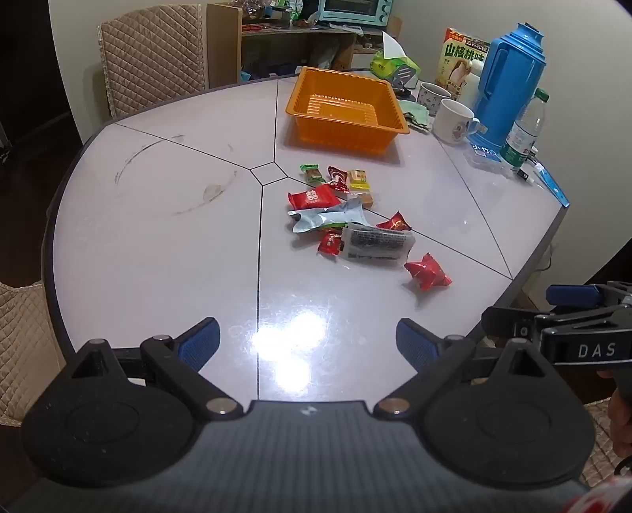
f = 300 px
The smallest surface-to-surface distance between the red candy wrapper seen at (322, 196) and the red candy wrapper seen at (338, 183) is 0.6 in.
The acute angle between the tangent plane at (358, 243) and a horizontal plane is 73 deg.
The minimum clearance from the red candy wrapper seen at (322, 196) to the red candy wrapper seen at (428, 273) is 4.9 in.
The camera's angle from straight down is 36 deg.
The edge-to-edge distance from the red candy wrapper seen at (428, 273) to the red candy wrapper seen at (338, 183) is 5.7 in.
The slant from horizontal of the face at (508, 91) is 86 deg.
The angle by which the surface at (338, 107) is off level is 1 deg.
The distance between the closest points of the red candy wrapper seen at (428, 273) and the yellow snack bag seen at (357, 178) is 5.6 in.
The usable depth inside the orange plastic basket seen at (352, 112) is 2.6 in.
